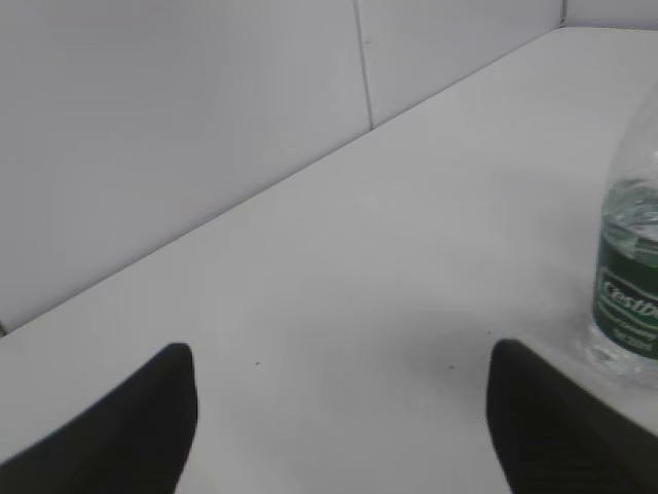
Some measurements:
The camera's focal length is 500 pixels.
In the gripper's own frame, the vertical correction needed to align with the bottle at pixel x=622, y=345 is 6 cm down.
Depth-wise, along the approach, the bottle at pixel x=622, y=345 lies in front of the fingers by 10 cm.
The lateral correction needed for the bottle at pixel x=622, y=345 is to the right.
